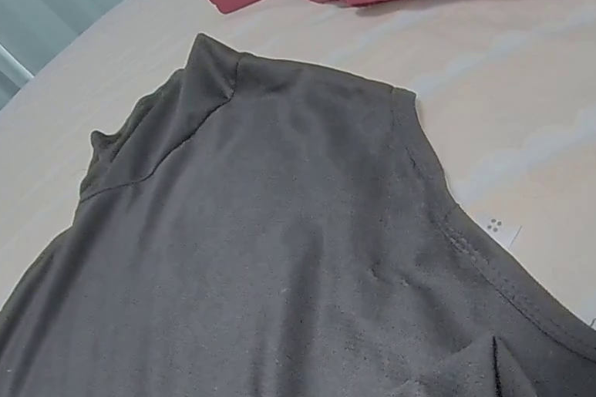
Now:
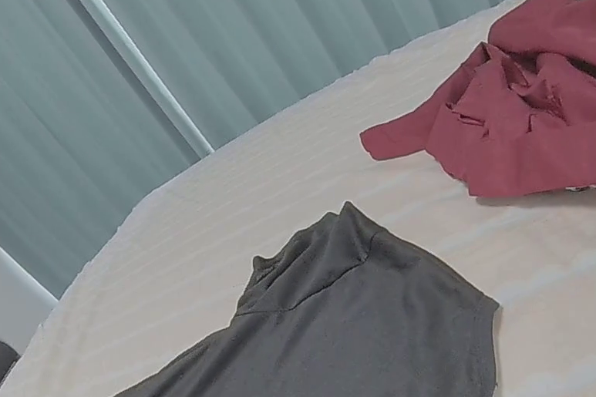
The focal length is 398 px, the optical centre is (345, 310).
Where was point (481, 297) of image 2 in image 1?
[391, 89]
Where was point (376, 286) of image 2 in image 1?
[252, 116]
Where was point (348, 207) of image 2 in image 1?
[200, 40]
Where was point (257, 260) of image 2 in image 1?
[97, 137]
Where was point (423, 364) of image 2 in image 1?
[337, 176]
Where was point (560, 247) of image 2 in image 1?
[470, 36]
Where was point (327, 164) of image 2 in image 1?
[166, 35]
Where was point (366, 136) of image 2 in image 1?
out of view
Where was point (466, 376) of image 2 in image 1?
[399, 174]
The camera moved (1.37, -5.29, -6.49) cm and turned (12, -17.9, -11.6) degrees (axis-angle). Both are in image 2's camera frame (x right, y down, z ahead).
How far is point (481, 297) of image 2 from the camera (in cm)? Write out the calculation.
Same point in image 1: (391, 89)
Lens distortion: too large to triangulate
Depth ≈ 25.6 cm
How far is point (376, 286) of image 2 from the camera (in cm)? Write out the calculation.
Same point in image 1: (252, 116)
Lens distortion: too large to triangulate
Depth ≈ 32.5 cm
